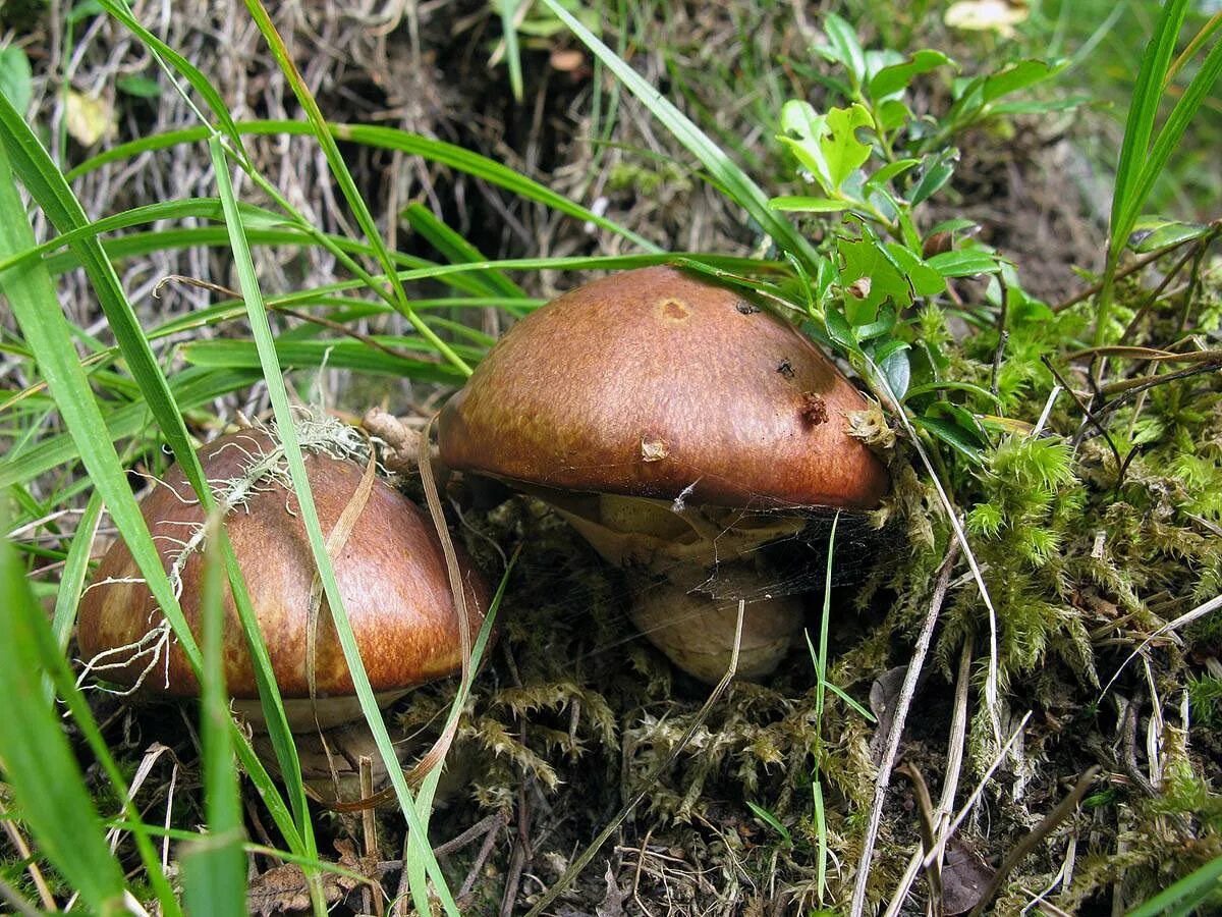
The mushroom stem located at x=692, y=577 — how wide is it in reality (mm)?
About 29 mm
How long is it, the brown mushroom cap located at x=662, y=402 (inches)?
About 2.6 in
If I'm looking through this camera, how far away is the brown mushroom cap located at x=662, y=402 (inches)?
About 6.6 in
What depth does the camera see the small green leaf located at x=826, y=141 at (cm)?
About 20.1 cm
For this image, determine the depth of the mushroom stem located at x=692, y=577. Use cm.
About 20.3 cm
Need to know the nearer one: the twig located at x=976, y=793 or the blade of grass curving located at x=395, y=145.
The twig
